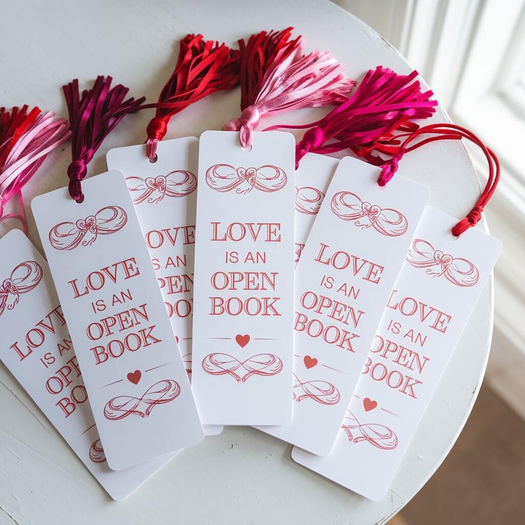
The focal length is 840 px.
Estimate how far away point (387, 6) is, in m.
0.540
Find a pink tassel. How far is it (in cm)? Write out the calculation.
Pixel: (368, 116)
Endpoints: (296, 153), (430, 91)
Size in pixels = sqrt((430 - 296)^2 + (153 - 91)^2) = 148 px
True size: about 7.8 cm
Depth = focal length * true size / size in pixels = 840 * 7.8 / 148 = 44.3 cm
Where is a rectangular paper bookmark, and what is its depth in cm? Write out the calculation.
Pixel: (344, 293)
Endpoints: (302, 446), (378, 169)
Size in pixels = sqrt((378 - 302)^2 + (446 - 169)^2) = 287 px
True size: about 14.3 cm
Depth = focal length * true size / size in pixels = 840 * 14.3 / 287 = 41.9 cm
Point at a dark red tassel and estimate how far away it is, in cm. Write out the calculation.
Pixel: (93, 123)
Endpoints: (69, 194), (109, 77)
Size in pixels = sqrt((109 - 69)^2 + (194 - 77)^2) = 124 px
True size: about 6.5 cm
Depth = focal length * true size / size in pixels = 840 * 6.5 / 124 = 44.0 cm
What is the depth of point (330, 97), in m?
0.449
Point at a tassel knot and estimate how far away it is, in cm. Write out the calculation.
Pixel: (155, 134)
Endpoints: (148, 157), (160, 117)
Size in pixels = sqrt((160 - 148)^2 + (157 - 117)^2) = 42 px
True size: about 2.2 cm
Depth = focal length * true size / size in pixels = 840 * 2.2 / 42 = 44.0 cm
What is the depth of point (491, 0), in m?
0.524
